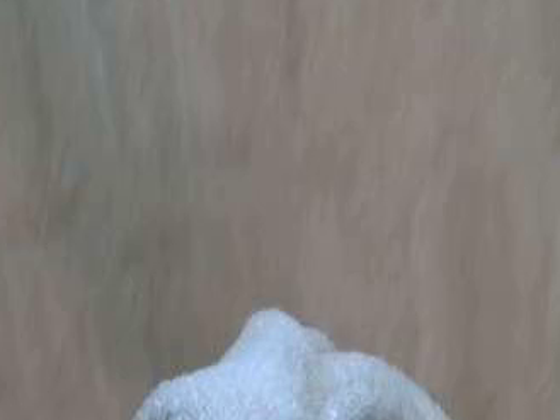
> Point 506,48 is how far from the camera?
~35.6 cm
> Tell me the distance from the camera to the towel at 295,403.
~17.8 cm
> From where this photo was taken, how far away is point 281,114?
~35.0 cm
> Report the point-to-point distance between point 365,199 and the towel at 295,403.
~19.6 cm
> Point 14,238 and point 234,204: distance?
~14.1 cm
